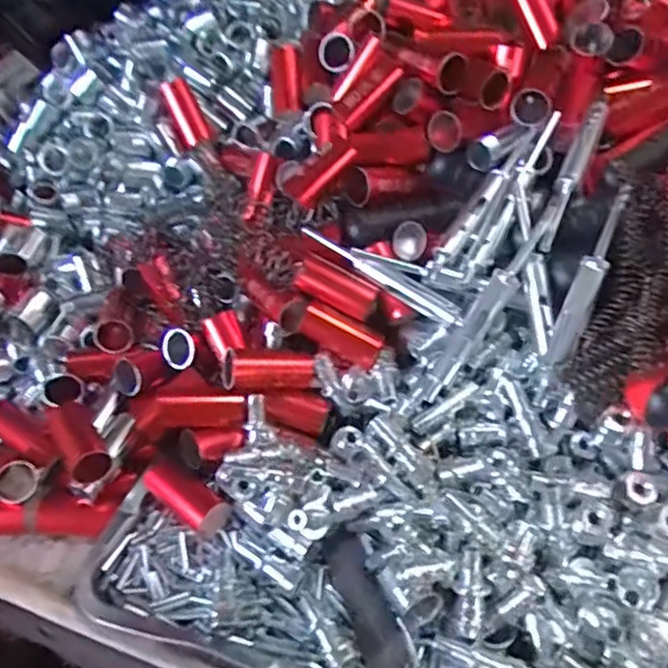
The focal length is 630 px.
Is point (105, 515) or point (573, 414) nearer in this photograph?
point (573, 414)

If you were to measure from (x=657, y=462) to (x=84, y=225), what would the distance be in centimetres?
51.5

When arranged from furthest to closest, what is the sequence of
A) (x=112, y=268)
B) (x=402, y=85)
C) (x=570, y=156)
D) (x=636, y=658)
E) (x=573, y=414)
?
(x=112, y=268)
(x=402, y=85)
(x=570, y=156)
(x=573, y=414)
(x=636, y=658)

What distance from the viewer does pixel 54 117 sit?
640mm

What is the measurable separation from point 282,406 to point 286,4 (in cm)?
47.0

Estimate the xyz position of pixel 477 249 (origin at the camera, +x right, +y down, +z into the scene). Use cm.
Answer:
(10.2, -6.0, 45.1)

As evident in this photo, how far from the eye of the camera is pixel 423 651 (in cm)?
40.2

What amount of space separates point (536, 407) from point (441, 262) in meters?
0.12

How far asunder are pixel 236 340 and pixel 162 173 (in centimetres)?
21.3

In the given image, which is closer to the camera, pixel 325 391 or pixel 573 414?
pixel 573 414

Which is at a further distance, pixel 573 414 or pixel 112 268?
pixel 112 268

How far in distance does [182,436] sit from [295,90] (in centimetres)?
33.1

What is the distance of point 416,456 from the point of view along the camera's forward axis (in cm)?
41.9

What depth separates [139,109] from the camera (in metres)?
0.60

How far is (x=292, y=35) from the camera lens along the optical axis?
0.67m

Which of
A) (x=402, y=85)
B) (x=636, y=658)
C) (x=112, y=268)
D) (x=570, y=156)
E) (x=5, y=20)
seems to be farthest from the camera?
(x=5, y=20)

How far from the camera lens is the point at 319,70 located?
1.879 feet

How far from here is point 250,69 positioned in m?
0.63

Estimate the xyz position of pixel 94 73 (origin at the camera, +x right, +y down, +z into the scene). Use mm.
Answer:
(-239, -259, 631)

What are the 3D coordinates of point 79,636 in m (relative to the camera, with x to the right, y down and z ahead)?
(-0.171, 0.204, 0.426)

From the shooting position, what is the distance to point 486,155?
50.6 cm

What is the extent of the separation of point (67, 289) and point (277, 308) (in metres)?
0.21

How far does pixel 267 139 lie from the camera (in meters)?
0.62
